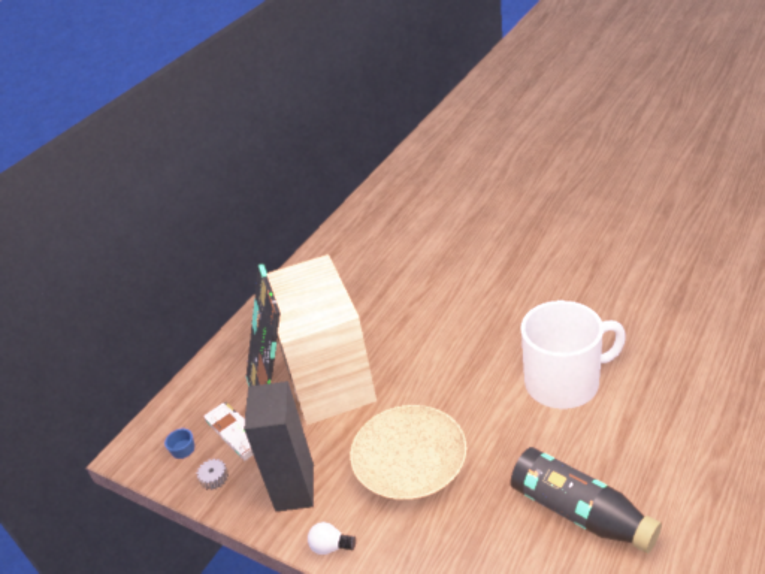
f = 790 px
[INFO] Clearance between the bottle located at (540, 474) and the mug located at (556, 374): 8 centimeters
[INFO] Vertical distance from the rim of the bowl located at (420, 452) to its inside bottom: 3 centimeters
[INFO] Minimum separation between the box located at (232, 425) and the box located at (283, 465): 4 centimeters
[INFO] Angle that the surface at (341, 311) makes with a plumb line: 90 deg
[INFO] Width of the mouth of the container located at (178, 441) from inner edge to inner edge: 3 centimeters
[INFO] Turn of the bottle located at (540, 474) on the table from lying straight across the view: 40 deg
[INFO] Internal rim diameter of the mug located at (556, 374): 8 centimeters
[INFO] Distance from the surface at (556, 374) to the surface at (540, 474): 12 centimeters
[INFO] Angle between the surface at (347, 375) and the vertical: 0 deg
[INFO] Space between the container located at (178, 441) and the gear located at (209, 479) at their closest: 3 centimeters
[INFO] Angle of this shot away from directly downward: 51 deg
